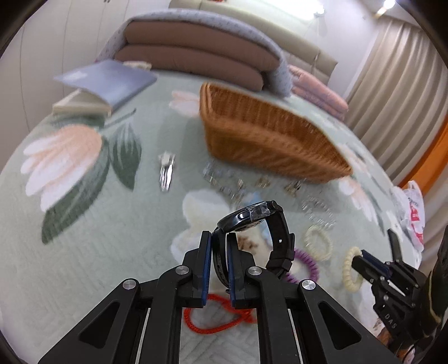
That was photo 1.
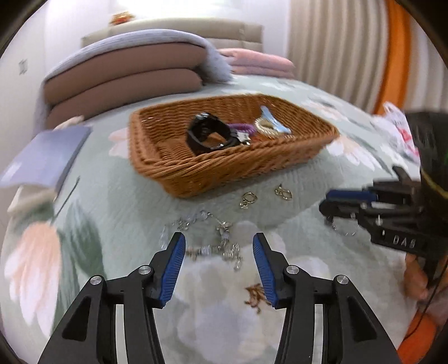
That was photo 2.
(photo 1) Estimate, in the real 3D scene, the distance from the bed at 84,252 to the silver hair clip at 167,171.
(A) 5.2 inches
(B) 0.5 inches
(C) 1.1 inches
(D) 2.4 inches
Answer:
(A)
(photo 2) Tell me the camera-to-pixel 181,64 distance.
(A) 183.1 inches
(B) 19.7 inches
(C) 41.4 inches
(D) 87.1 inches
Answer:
(B)
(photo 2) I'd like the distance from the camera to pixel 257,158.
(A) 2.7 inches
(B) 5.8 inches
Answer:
(B)
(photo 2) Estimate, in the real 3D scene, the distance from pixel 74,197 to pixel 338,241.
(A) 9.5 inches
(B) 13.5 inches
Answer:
(B)
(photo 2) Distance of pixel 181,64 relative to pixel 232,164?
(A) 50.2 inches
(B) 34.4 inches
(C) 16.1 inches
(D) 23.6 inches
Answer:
(D)
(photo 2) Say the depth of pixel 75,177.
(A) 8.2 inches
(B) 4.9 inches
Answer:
(A)
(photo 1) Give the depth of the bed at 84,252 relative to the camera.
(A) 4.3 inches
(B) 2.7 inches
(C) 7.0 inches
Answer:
(A)
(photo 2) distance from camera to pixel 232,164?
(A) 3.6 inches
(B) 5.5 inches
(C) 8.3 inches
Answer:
(B)
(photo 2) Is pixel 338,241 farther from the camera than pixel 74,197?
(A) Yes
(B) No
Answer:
(B)
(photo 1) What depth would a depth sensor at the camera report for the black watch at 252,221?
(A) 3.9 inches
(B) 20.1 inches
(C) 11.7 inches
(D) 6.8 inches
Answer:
(A)
